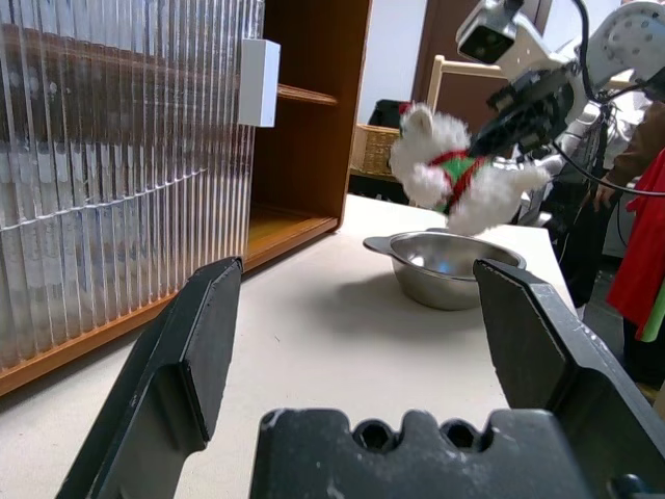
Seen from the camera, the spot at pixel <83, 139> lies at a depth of 19.8 cm.
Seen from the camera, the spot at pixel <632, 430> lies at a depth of 6.2 cm.
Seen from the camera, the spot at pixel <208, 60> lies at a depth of 25.6 cm.
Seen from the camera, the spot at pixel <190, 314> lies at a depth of 7.6 cm.
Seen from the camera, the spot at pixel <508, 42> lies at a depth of 35.2 cm.
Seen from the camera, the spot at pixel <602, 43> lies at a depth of 35.6 cm.
